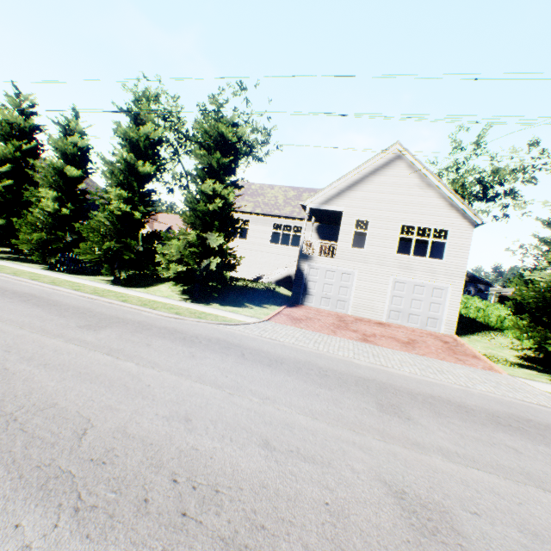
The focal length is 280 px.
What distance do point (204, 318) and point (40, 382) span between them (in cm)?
659

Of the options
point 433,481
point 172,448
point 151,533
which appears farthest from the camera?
point 433,481

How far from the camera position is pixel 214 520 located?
2.64m

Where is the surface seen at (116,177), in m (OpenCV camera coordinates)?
(-9.31, -5.72, 16.14)

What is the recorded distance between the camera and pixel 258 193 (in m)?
28.7

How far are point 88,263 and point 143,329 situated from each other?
1378cm

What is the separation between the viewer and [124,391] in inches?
184

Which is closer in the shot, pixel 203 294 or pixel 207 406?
pixel 207 406

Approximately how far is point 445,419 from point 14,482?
6891 millimetres

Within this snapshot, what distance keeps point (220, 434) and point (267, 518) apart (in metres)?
1.41

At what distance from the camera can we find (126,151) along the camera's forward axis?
54.5 ft

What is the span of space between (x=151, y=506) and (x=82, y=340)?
5.32 m

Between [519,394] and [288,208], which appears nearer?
[519,394]

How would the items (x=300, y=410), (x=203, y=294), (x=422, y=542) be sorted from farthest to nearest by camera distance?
1. (x=203, y=294)
2. (x=300, y=410)
3. (x=422, y=542)

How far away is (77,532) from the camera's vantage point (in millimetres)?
2320

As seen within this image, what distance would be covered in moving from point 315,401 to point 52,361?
17.0 feet

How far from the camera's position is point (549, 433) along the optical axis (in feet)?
19.5

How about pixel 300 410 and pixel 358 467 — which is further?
pixel 300 410

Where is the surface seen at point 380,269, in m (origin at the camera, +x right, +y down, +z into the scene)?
(6.73, -0.36, 17.72)

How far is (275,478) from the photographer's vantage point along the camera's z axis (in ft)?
10.8

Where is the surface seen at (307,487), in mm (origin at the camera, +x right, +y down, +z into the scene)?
(380, 2499, 3244)

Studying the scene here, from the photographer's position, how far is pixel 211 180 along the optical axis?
14148 millimetres

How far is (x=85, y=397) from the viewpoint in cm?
430
